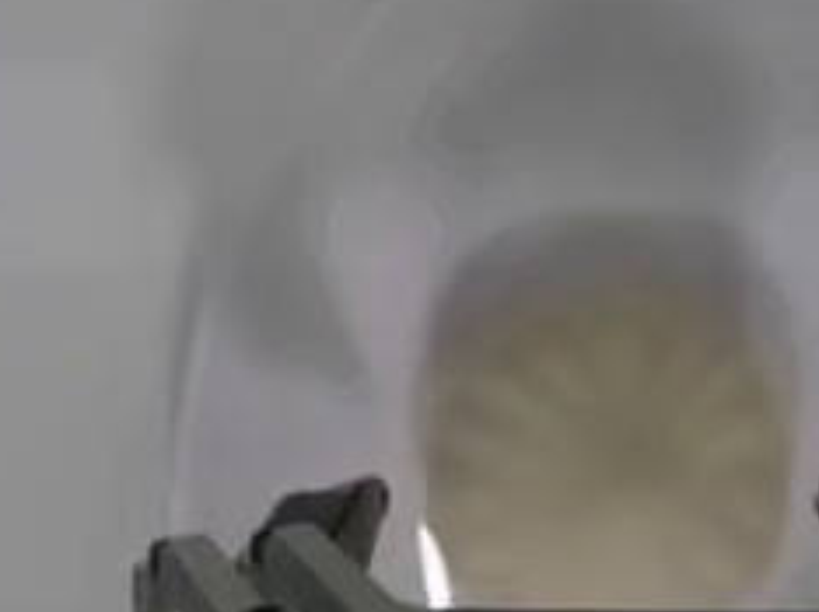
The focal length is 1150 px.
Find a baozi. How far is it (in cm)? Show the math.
Position in the image: (607, 403)
Edges: (421, 444), (789, 444)
Size in the image = 789 − 421 = 368 px
True size ≈ 8.4 cm
Depth = focal length × true size ÷ size in the image = 1150 × 8.4 ÷ 368 = 26.2 cm
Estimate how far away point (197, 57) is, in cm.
25.9
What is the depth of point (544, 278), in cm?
26.0
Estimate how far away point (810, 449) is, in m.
0.264
